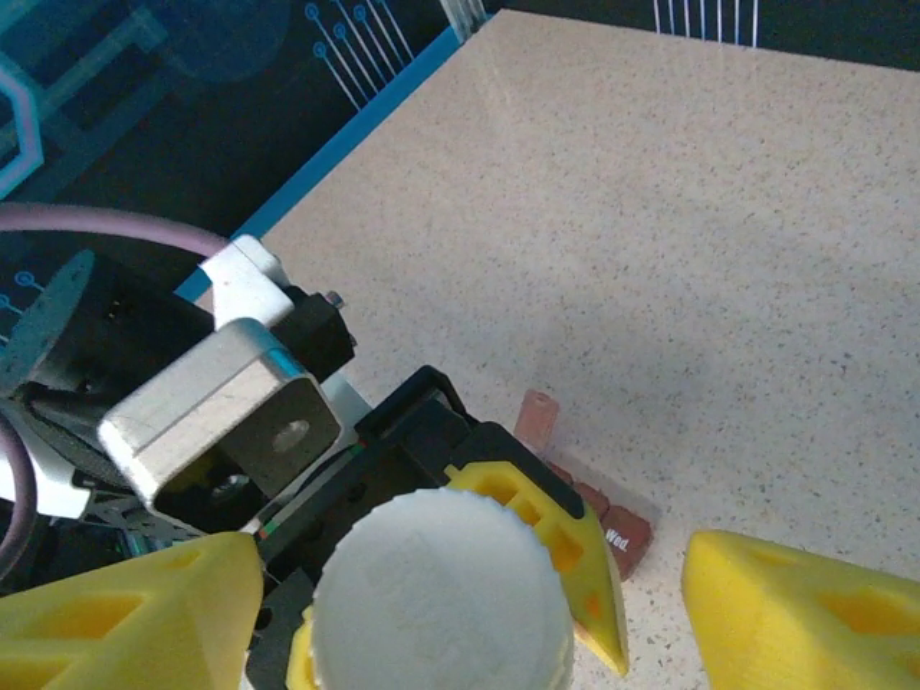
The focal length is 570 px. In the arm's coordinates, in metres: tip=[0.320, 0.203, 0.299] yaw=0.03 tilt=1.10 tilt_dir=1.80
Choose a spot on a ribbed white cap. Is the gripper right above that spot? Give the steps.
Ribbed white cap: at (439, 597)
Going straight down, the gripper lands at: (559, 618)
Offset right in the image ≈ -0.002 m
Offset up in the image ≈ -0.007 m (measured parallel to the ground, though from here the point appears above the landing spot)
Image right, in the arm's axes = (cos(yaw), sin(yaw)) = (cos(0.03), sin(0.03)) = (1.000, 0.030)
Image up, in the arm's axes = (-sin(yaw), cos(yaw)) = (-0.030, 1.000)
Move = offset right × image right + offset up × image up = -0.002 × (1.000, 0.030) + (-0.007) × (-0.030, 1.000) = (-0.002, -0.007) m
Goal = tip + move = (0.320, 0.203) + (-0.002, -0.007) = (0.318, 0.196) m
Length of the move = √((-0.002)² + (-0.007)²) = 0.007 m
Lined up (within 0.02 m)? 0.007 < 0.02, so yes
